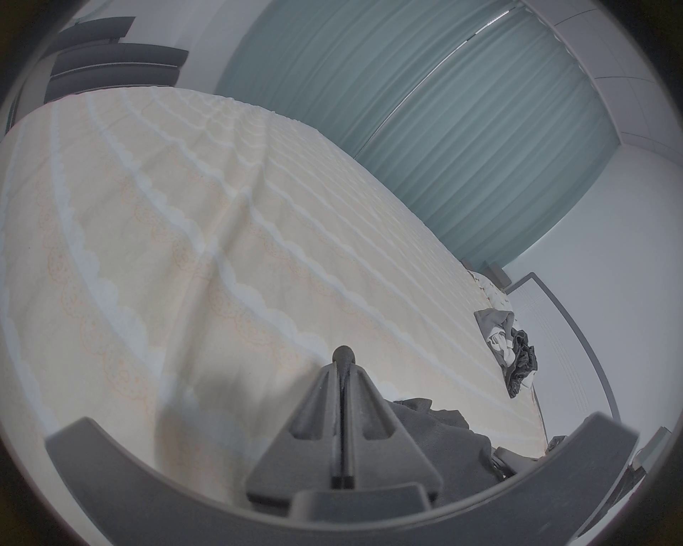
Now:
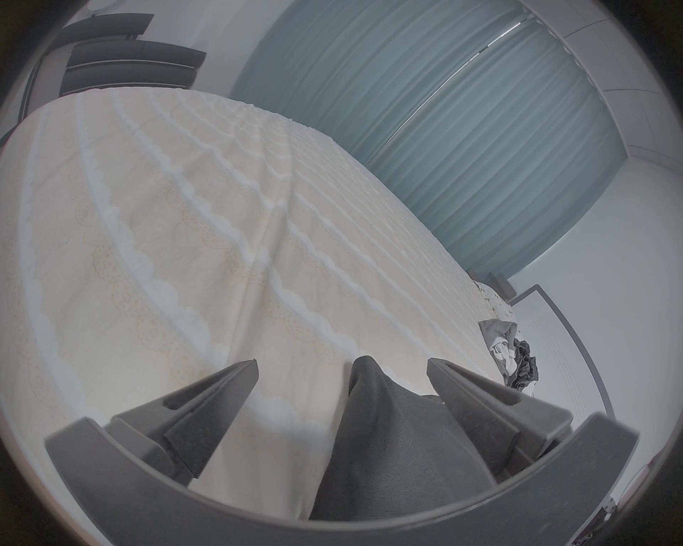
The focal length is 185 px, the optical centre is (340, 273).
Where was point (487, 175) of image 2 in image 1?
[478, 163]
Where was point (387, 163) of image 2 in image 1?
[376, 153]
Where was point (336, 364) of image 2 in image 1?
[299, 370]
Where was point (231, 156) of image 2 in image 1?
[197, 147]
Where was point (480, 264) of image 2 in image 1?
[474, 253]
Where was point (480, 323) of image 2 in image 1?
[476, 313]
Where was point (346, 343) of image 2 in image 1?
[313, 344]
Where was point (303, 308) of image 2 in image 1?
[260, 305]
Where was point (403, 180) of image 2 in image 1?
[393, 171]
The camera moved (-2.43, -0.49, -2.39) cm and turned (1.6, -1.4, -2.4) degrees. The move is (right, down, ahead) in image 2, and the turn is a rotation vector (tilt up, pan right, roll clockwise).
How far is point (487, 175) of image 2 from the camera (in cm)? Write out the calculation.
Same point in image 1: (478, 163)
Lens distortion: too large to triangulate
Depth by eye ≈ 110.6 cm
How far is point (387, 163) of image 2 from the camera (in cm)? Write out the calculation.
Same point in image 1: (376, 153)
Lens distortion: too large to triangulate
Depth by eye ≈ 131.2 cm
